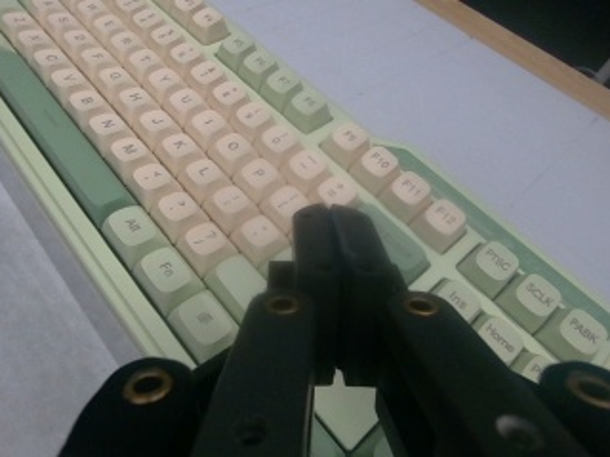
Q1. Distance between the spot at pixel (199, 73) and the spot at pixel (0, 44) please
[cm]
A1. Roughly 9.9 centimeters.

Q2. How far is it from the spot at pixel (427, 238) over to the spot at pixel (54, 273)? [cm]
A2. Estimated: 15.5 centimeters.

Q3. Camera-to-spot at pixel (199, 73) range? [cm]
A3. Looks like 20.4 centimeters.

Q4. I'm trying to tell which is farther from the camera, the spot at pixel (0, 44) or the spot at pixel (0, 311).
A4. The spot at pixel (0, 44) sits farther back.

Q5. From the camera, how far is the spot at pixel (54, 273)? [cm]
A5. It's about 16.5 centimeters away.

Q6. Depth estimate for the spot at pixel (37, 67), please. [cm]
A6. 19.4 centimeters.

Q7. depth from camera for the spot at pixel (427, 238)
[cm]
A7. The camera is 17.3 centimeters from the spot at pixel (427, 238).

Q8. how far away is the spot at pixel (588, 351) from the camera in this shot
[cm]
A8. Approximately 14.9 centimeters.

